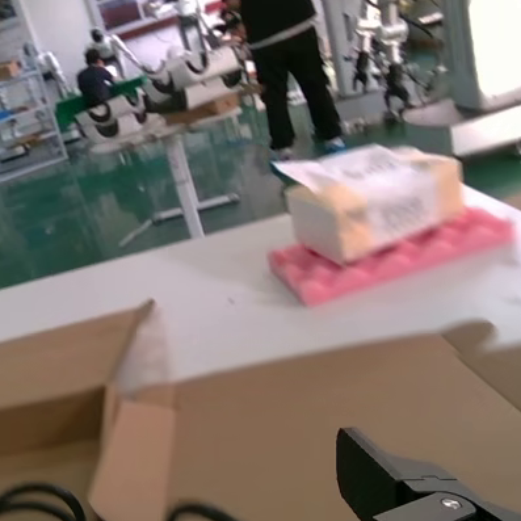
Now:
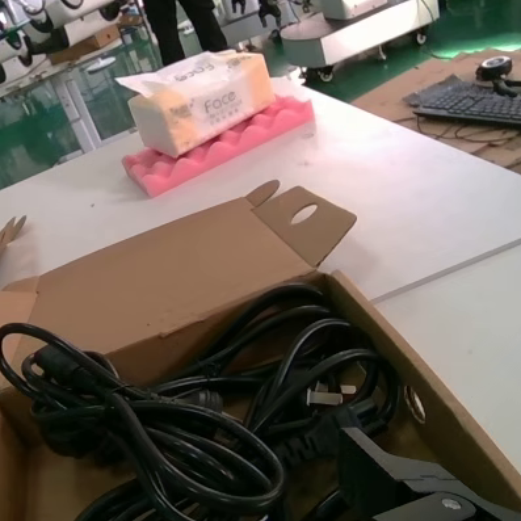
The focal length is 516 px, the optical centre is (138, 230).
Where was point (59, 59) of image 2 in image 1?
[175, 120]
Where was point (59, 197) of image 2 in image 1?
[189, 282]
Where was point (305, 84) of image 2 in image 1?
hidden
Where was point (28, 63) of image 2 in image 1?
[142, 120]
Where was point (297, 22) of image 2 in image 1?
[420, 107]
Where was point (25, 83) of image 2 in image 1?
[138, 140]
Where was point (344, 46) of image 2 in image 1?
[478, 138]
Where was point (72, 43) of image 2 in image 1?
[191, 107]
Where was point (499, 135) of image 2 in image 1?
out of view
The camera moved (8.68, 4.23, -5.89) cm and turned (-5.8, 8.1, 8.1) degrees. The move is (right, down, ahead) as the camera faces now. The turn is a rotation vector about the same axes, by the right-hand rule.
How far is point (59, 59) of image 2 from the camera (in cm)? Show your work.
In image 1: (175, 120)
Lens distortion: small
With the camera's turn undone = (175, 120) rotated by (5.8, -8.1, -8.1) degrees = (82, 65)
Disparity in x = 82 - 59 = 23 px
Pixels from centre = 82 - 138 = -56 px
Depth = (focal length · move right - pixels from centre · move ahead) / disparity = (516 · 8.68 - (-56) · (-5.89)) / 23 = (4478.88 - 329.84) / 23 = 4149.04 / 23 = 180.4 cm
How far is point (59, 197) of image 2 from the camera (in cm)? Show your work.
In image 1: (189, 282)
Lens distortion: small
With the camera's turn undone = (189, 282) rotated by (5.8, -8.1, -8.1) degrees = (119, 227)
Disparity in x = 119 - 59 = 60 px
Pixels from centre = 119 - 138 = -19 px
Depth = (focal length · move right - pixels from centre · move ahead) / disparity = (516 · 8.68 - (-19) · (-5.89)) / 60 = (4478.88 - 111.91) / 60 = 4366.97 / 60 = 72.8 cm
